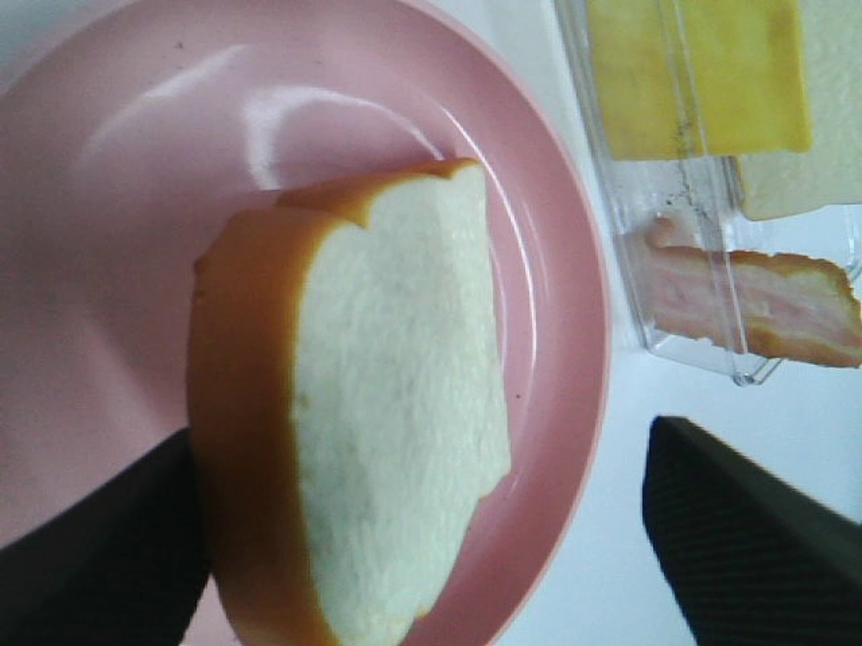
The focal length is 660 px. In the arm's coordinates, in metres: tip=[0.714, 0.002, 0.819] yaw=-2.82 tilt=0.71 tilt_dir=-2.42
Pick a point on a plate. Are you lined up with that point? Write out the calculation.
Plate: pixel (154, 120)
Where the gripper would land if it went straight down: (237, 379)
Error right in the picture: about -0.021 m
Error up in the picture: about 0.068 m
Picture right, in the arm's axes = (cos(yaw), sin(yaw)) = (cos(-2.82), sin(-2.82)) = (-0.949, -0.316)
Picture up, in the arm's axes = (-sin(yaw), cos(yaw)) = (0.316, -0.949)
Move = error right * picture right + error up * picture up = -0.021 * (-0.949, -0.316) + 0.068 * (0.316, -0.949) = (0.041, -0.058) m
New position = tip + move = (0.714, 0.002) + (0.041, -0.058) = (0.755, -0.056) m
Length of the move = sqrt(0.041^2 + (-0.058)^2) = 0.071 m
Lined up (within 0.02 m)? 0.071 >= 0.02, so no
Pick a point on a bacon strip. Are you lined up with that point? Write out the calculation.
Bacon strip: pixel (798, 303)
Where the gripper would land if it went straight down: (237, 379)
Error right in the picture: about 0.176 m
Error up in the picture: about 0.017 m
Picture right, in the arm's axes = (cos(yaw), sin(yaw)) = (cos(-2.82), sin(-2.82)) = (-0.949, -0.316)
Picture up, in the arm's axes = (-sin(yaw), cos(yaw)) = (0.316, -0.949)
Move = error right * picture right + error up * picture up = 0.176 * (-0.949, -0.316) + 0.017 * (0.316, -0.949) = (-0.162, -0.072) m
New position = tip + move = (0.714, 0.002) + (-0.162, -0.072) = (0.552, -0.070) m
Length of the move = sqrt((-0.162)^2 + (-0.072)^2) = 0.177 m
Lined up (within 0.02 m)? 0.177 >= 0.02, so no
